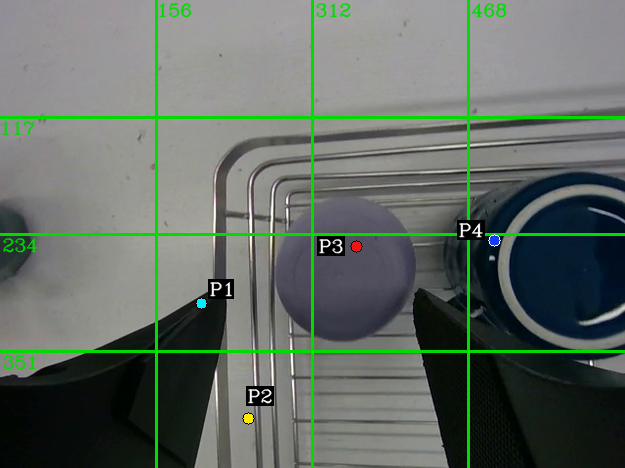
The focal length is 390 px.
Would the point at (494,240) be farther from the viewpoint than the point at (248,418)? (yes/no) No.
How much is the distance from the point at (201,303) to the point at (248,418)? It's about 21.4 cm.
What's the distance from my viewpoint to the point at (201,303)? Around 11.8 cm.
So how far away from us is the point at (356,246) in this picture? The camera is 15.1 cm from the point at (356,246).
